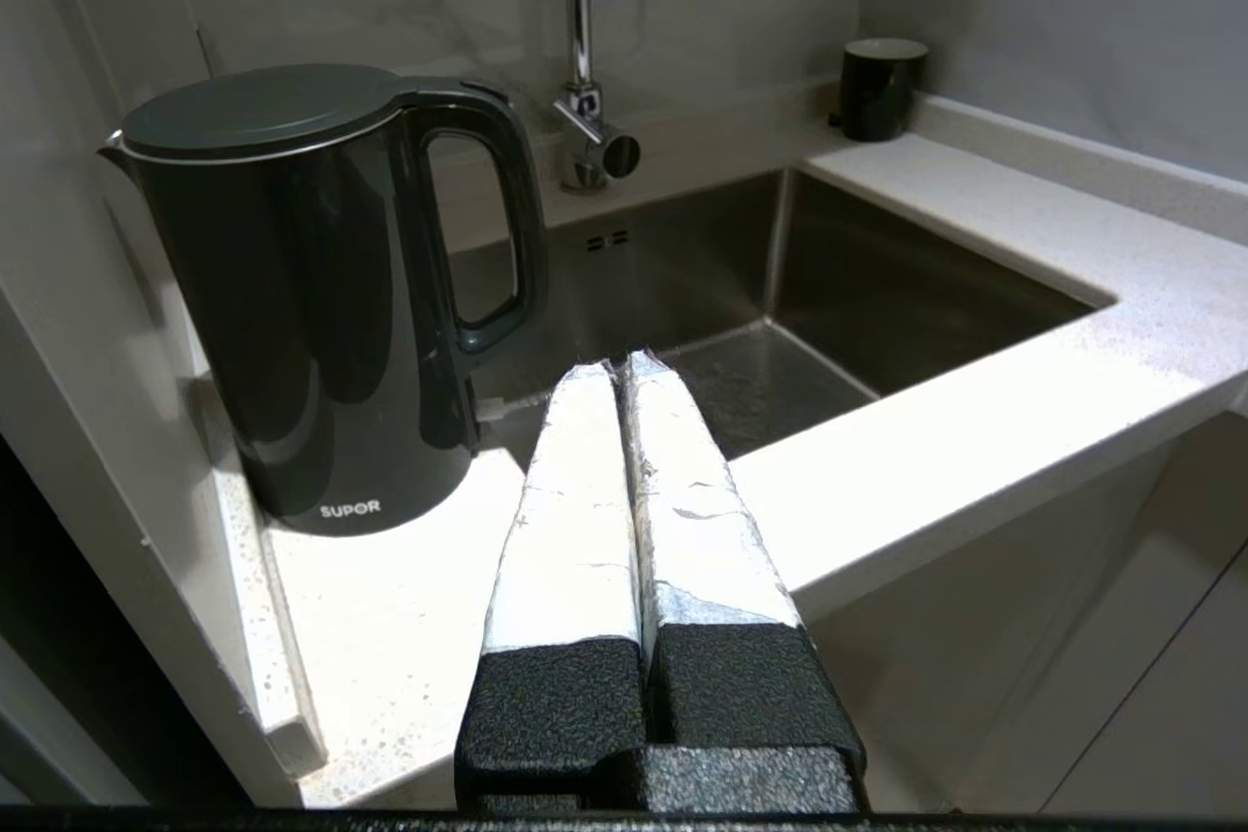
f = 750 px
Input: Which side of the handle, left or right from the camera's view, can a gripper come in from sideways with no risk of bumping the kettle?
Output: right
Input: If a robot told to pick up whichever of the handle or the kettle is on the right grabbed the wrong one, which did it grab?
Output: the kettle
